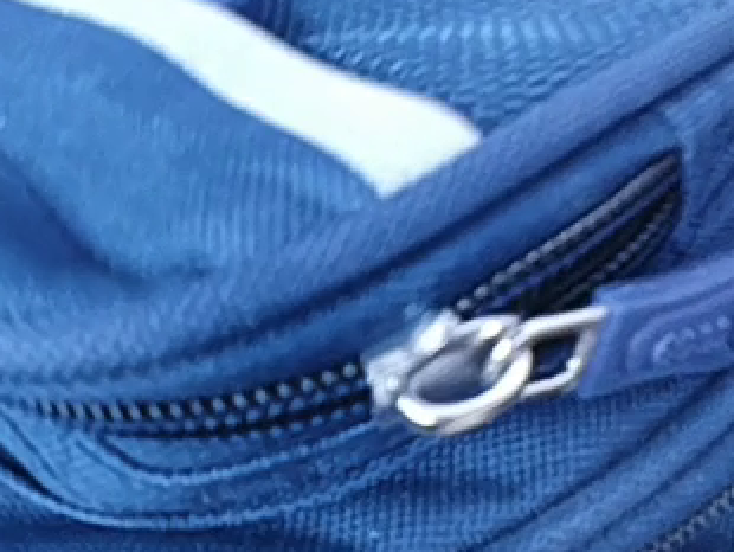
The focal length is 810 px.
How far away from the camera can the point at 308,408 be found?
6.9 cm

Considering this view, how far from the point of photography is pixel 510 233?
69mm

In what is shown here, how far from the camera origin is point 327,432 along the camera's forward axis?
0.070m

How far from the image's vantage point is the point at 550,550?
70 millimetres

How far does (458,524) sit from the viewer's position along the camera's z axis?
2.75 inches

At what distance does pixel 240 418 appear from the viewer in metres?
0.068

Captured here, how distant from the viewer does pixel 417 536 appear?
6.9 cm

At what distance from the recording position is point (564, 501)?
2.85 inches

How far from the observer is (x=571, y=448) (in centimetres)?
7.3

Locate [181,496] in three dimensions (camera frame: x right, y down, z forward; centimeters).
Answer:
(-1.7, 2.0, 7.0)
